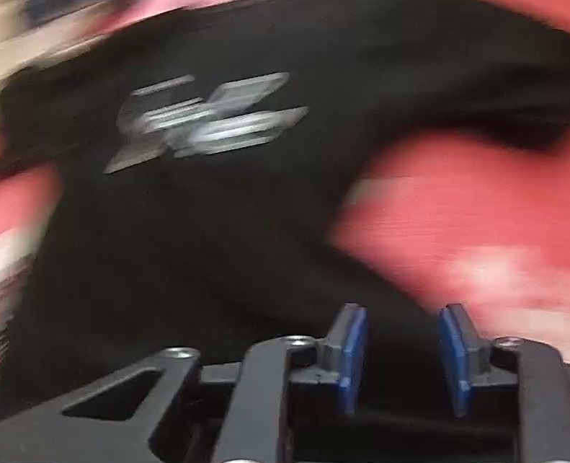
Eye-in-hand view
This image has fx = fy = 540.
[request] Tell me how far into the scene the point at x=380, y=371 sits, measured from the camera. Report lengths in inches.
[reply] Approximately 8.5 in.
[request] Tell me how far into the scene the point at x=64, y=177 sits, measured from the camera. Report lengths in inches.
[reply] Approximately 17.4 in.
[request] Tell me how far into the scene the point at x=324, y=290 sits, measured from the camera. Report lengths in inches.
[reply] Approximately 10.4 in.
